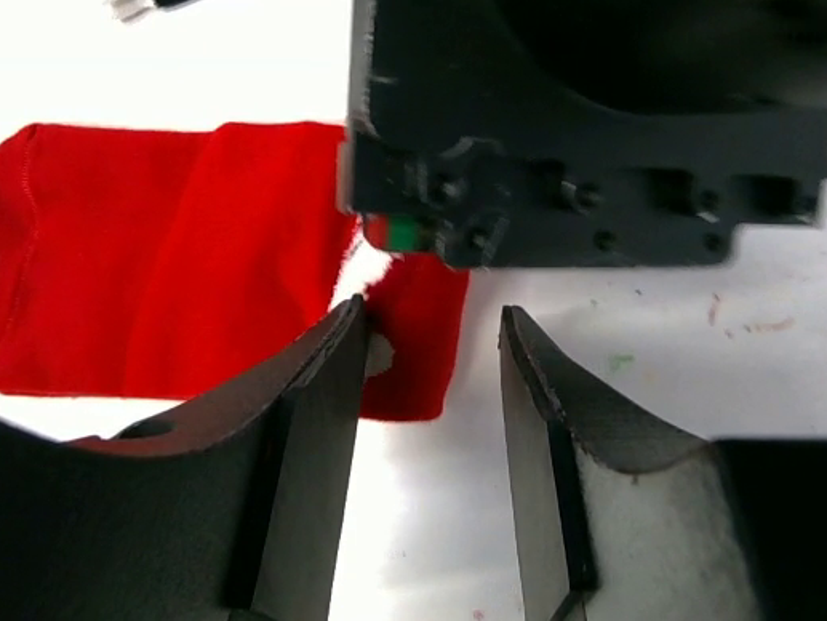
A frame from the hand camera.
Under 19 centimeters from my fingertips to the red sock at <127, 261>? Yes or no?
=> Yes.
